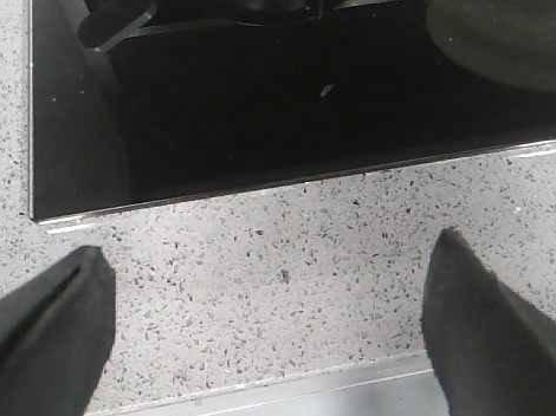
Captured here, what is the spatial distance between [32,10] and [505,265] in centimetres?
27.6

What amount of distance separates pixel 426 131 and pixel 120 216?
153 mm

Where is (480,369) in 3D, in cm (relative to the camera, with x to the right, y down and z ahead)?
(3.3, 2.6, 9.7)

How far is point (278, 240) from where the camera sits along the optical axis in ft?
0.88

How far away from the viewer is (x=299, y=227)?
271 mm

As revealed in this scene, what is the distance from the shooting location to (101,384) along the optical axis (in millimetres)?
246

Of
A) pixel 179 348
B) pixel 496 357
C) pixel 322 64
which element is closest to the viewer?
pixel 496 357

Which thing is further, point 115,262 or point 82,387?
point 115,262

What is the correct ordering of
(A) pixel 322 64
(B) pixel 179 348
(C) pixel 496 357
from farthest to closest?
(A) pixel 322 64 → (B) pixel 179 348 → (C) pixel 496 357

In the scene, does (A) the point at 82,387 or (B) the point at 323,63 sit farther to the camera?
(B) the point at 323,63

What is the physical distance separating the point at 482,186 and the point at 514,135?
3.1 centimetres

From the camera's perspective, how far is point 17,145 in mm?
285

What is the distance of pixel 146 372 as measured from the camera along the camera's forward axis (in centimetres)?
24.9

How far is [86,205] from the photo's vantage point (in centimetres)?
27.2

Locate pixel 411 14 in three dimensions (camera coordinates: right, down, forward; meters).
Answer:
(0.073, -0.105, 0.309)

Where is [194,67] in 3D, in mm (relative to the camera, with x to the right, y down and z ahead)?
(-43, -73, 297)

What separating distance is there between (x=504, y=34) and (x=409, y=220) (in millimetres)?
119

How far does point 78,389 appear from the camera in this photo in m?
0.10

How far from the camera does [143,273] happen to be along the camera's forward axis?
0.26 m

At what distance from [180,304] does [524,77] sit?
8.05 inches

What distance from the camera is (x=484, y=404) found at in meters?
0.09

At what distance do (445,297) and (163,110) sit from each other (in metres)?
0.21

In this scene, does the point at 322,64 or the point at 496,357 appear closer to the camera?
the point at 496,357
